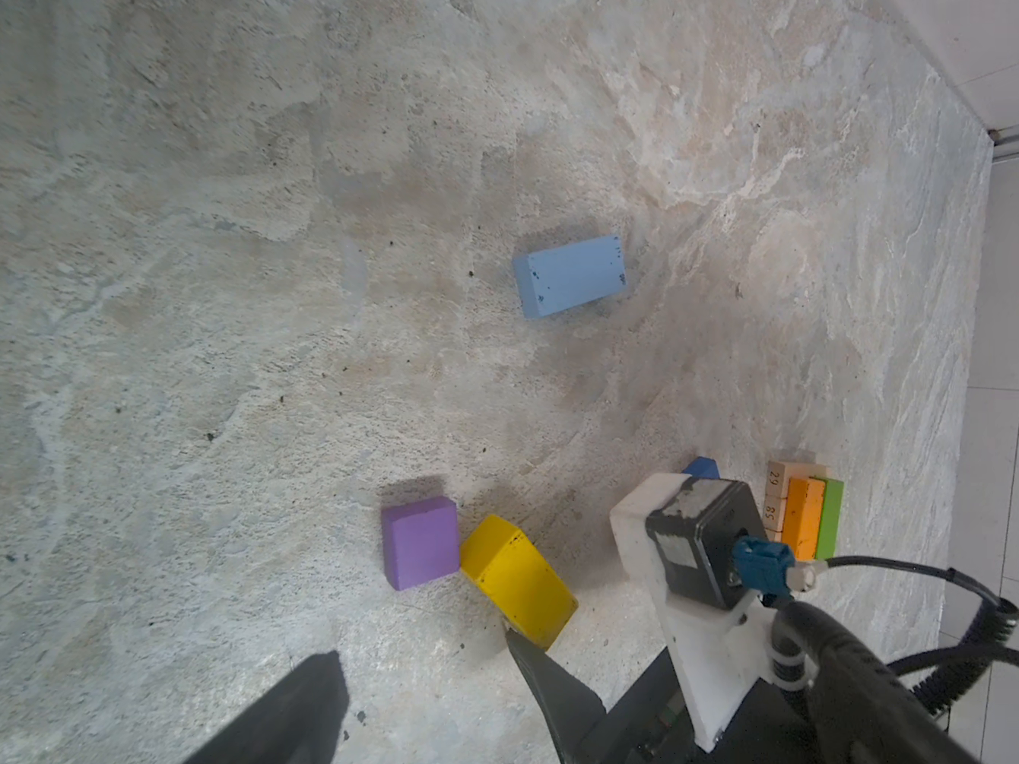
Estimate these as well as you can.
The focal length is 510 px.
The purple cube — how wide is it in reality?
3.1 centimetres
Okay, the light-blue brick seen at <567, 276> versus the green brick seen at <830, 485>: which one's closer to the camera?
the light-blue brick
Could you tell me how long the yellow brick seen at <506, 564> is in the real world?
6.2 centimetres
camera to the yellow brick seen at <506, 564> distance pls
23.0 centimetres
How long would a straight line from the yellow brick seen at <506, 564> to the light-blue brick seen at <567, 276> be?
13.2 centimetres
